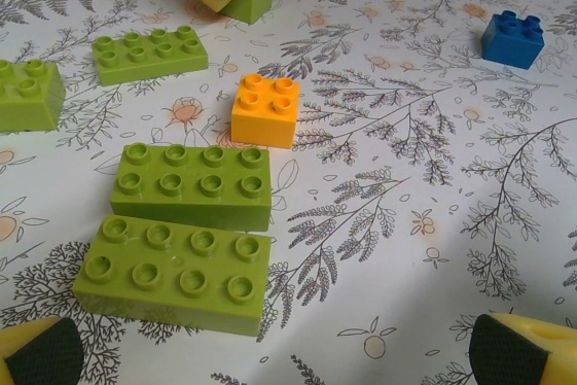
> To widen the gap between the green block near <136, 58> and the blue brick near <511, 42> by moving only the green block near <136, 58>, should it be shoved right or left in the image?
left
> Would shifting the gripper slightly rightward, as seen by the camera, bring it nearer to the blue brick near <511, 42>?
yes
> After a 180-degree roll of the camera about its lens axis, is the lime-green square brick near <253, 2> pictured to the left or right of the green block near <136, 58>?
left
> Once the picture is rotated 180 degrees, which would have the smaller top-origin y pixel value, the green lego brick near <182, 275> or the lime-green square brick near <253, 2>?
the green lego brick
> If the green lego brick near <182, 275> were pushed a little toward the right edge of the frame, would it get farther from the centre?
no
